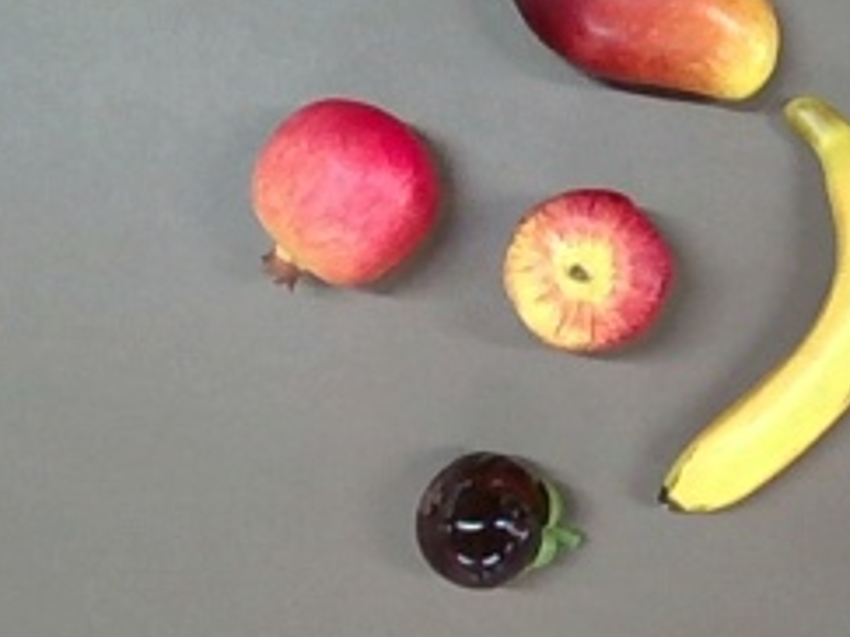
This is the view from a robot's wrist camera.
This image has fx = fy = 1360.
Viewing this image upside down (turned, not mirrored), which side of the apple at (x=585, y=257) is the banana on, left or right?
Left

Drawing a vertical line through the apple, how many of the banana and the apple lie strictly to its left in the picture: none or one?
None

